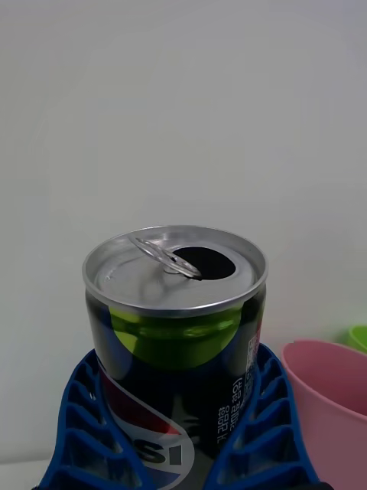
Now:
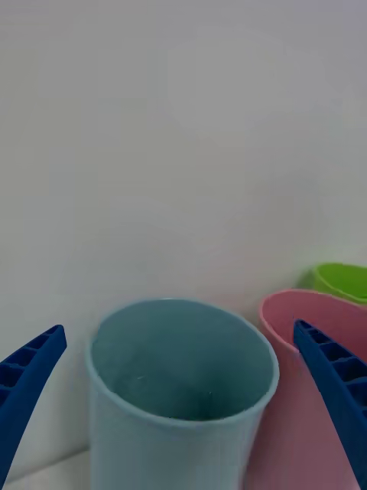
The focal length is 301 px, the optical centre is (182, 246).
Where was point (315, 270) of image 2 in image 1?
[350, 330]
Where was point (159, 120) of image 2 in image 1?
[210, 192]
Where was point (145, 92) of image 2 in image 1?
[201, 173]
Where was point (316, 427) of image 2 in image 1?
[320, 465]
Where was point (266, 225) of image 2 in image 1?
[300, 281]
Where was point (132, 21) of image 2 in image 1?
[196, 130]
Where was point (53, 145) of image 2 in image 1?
[134, 207]
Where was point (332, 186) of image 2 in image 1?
out of view
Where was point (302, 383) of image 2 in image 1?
[307, 419]
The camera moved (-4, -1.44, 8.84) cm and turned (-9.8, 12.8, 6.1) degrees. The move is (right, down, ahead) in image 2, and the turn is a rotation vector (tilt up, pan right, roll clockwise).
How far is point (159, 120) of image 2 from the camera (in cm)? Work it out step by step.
In image 1: (210, 192)
Lens distortion: small
Corrected for the turn = (210, 192) rotated by (9.8, -12.8, -6.1) degrees = (133, 137)
Parallax in x = 133 - 159 = -26 px
Pixels from centre = 133 - 182 = -49 px
Depth = (focal length * move right - pixels from centre * move ahead) / parallax = (301 * (-4) - (-49) * 8.84) / (-26) = (-1204 - (-433.16)) / (-26) = -770.84 / (-26) = 29.6 cm
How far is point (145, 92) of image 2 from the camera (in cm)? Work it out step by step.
In image 1: (201, 173)
Lens distortion: small
Corrected for the turn = (201, 173) rotated by (9.8, -12.8, -6.1) degrees = (121, 116)
Parallax in x = 121 - 145 = -24 px
Pixels from centre = 121 - 182 = -61 px
Depth = (focal length * move right - pixels from centre * move ahead) / parallax = (301 * (-4) - (-61) * 8.84) / (-24) = (-1204 - (-539.24)) / (-24) = -664.76 / (-24) = 27.7 cm
